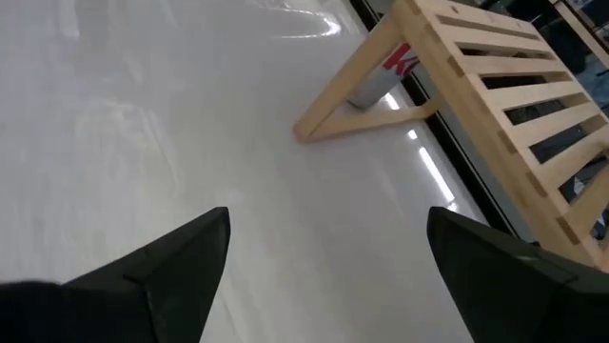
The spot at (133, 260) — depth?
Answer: 6.7 centimeters
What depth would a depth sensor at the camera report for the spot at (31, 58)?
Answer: 23.2 centimeters
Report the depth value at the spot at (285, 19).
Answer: 41.6 centimeters
